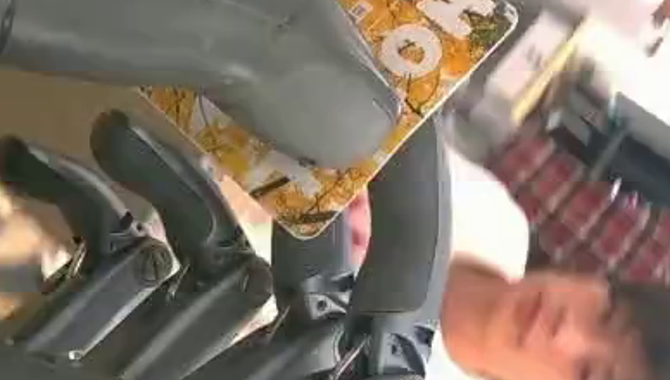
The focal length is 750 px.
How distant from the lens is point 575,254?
6.353ft

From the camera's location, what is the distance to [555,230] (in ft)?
6.472

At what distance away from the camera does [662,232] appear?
1.950 m

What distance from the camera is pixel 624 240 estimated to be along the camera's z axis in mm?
1944
